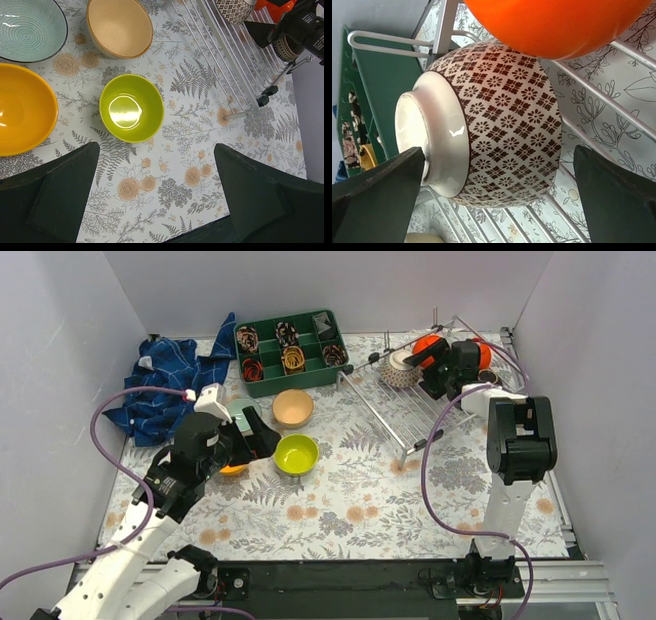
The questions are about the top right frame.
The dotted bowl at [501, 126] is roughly 0.099 m across.
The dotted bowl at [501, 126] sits 0.134 m from the camera.
